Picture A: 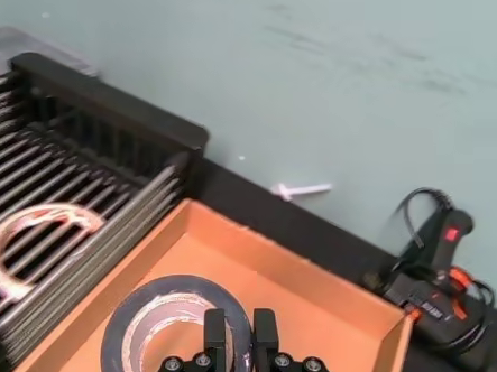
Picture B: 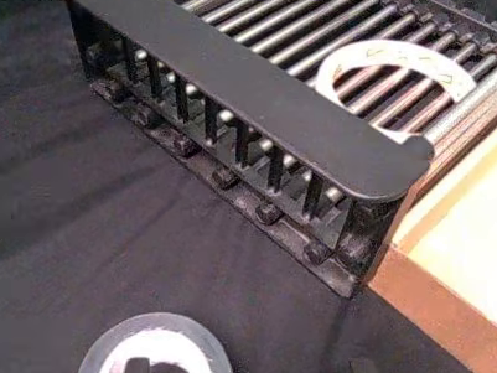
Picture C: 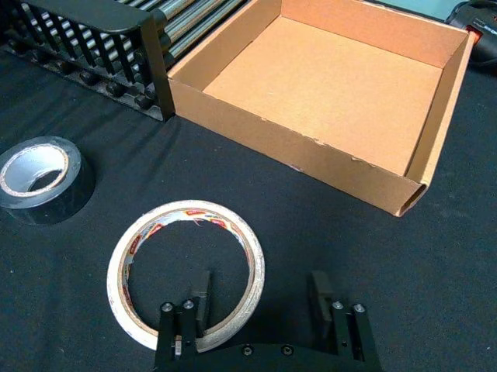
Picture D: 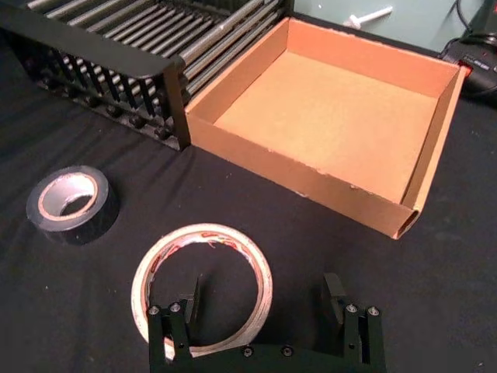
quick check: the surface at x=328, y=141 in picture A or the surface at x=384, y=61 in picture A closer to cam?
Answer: The surface at x=384, y=61 in picture A.
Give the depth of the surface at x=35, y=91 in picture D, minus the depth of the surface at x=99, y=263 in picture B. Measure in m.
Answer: 0.107 metres.
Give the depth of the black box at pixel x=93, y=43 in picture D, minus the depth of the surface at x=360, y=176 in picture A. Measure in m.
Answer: -0.181 metres.
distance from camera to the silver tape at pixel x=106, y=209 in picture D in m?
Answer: 0.222 metres.
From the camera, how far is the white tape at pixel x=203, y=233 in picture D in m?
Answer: 0.229 metres.
